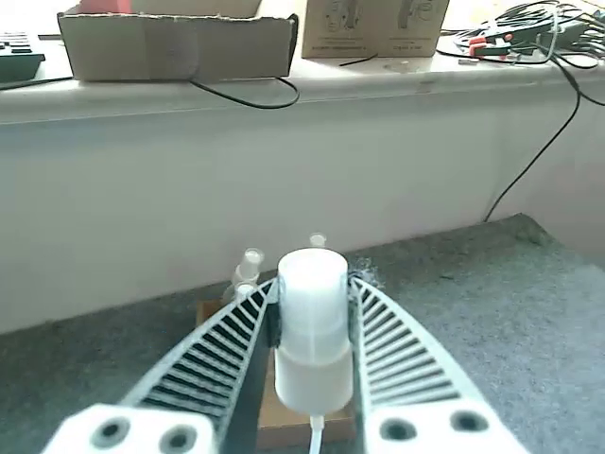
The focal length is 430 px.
The white wall at x=143, y=209 vs the spot at x=330, y=407: how much deeper into the scene is the first (metres)? Answer in JSON.
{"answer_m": 0.320}
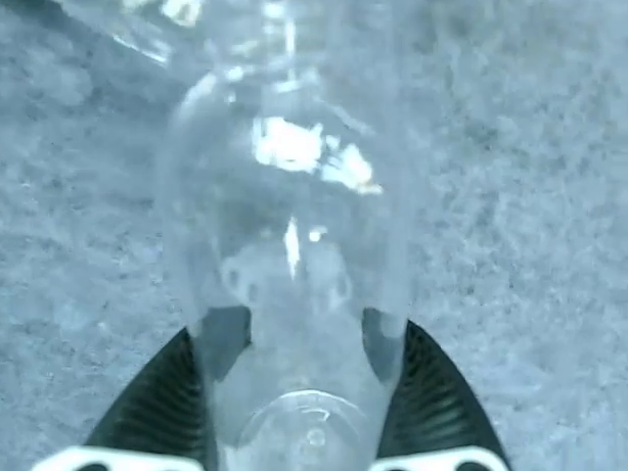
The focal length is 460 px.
The spot at x=590, y=344 vs the spot at x=481, y=36: how much deeper into the scene is the first (metres)? Answer in JSON.
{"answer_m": 0.025}
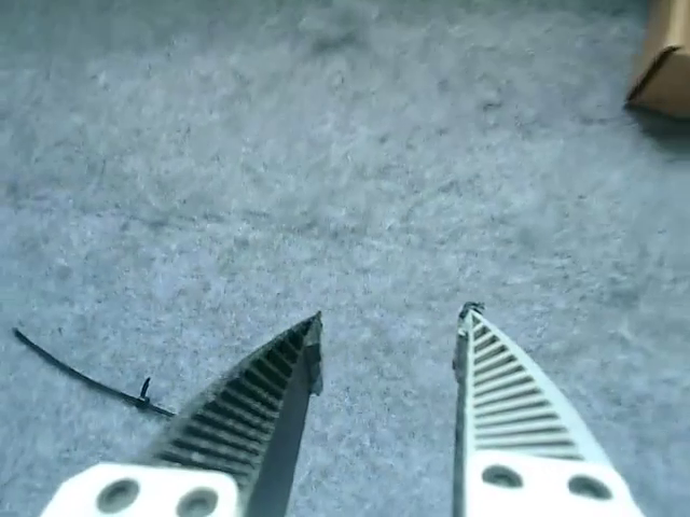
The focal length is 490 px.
The spot at x=526, y=114 vs the box at x=664, y=66: how much deeper into the scene is the first (metres)? Answer in JSON.
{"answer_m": 0.035}
